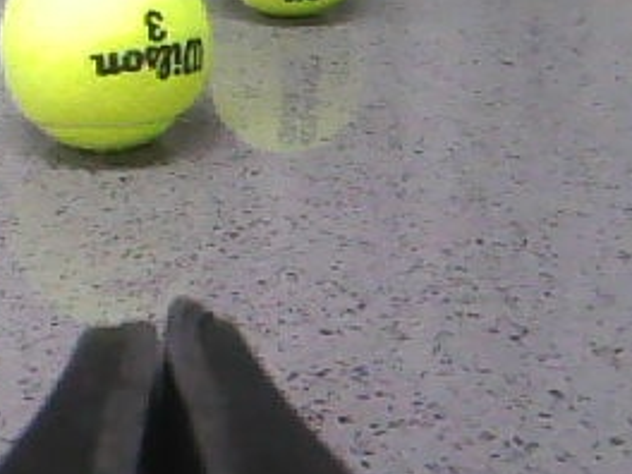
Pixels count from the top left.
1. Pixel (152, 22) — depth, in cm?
34 cm
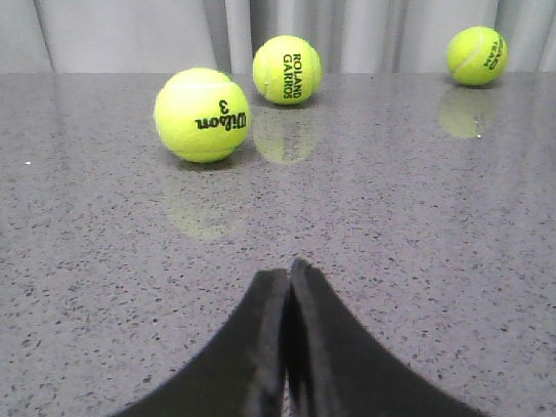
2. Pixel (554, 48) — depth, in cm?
63 cm
